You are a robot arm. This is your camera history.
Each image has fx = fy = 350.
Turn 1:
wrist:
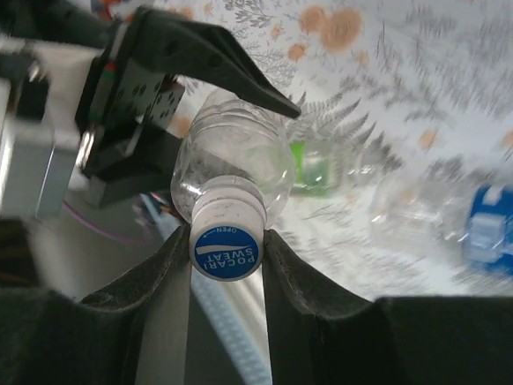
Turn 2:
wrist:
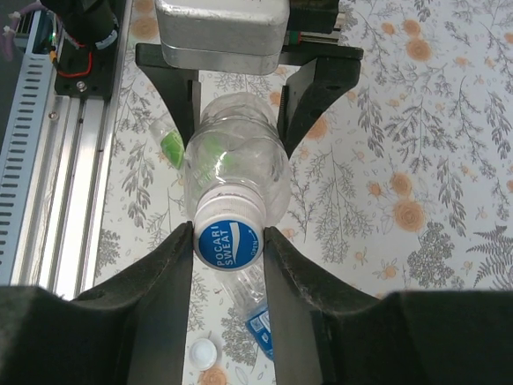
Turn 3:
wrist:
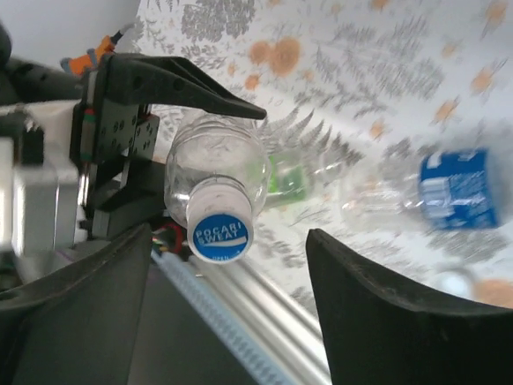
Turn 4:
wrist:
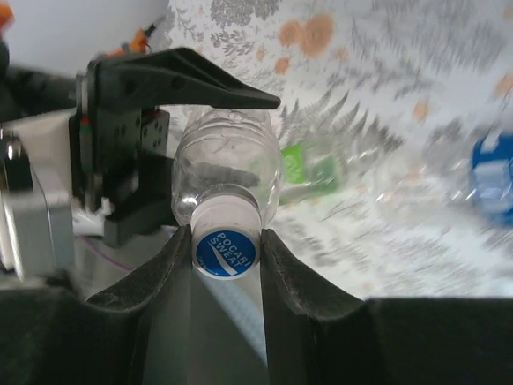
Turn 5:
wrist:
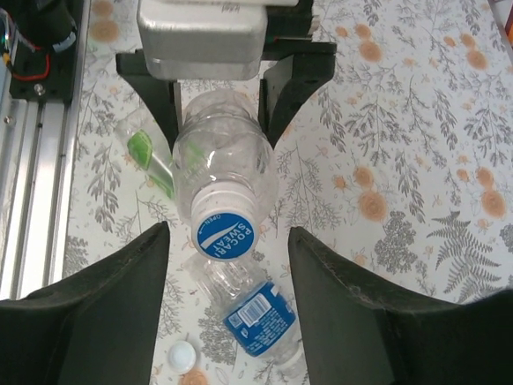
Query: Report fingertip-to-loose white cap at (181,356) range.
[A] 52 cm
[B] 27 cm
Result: [B] 27 cm
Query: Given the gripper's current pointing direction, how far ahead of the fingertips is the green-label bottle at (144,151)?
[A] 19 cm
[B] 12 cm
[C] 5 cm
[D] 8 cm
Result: [A] 19 cm
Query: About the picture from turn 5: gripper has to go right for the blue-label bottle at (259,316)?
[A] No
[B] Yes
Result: [B] Yes
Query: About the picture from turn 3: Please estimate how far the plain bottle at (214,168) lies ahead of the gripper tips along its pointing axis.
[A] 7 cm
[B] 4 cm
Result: [B] 4 cm
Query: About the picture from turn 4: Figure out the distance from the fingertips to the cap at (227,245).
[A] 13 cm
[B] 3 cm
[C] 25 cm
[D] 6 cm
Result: [B] 3 cm
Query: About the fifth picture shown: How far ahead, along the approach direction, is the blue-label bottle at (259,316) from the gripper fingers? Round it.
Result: 4 cm
